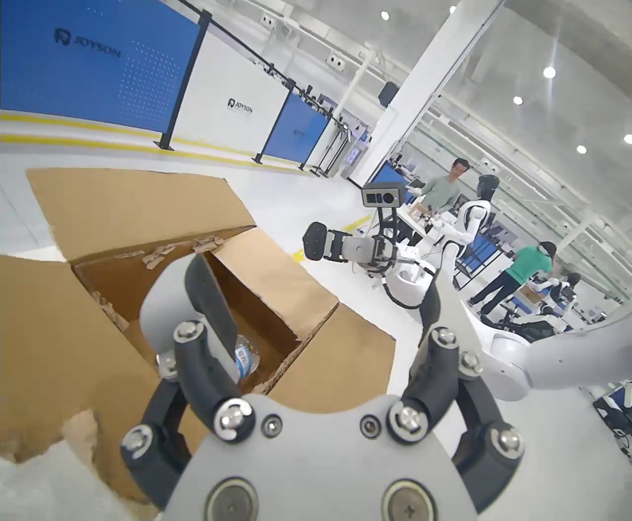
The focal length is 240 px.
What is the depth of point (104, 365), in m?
0.175
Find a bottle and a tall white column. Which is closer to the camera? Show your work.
Bottle: at (247, 357), depth ≈ 37.7 cm
Tall white column: at (472, 17), depth ≈ 346.2 cm
Comparison: 37.7 < 346.2
Closer to the camera: bottle
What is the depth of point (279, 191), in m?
3.282
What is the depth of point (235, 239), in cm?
44.0
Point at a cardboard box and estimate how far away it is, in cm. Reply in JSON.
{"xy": [71, 357], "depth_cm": 16.3}
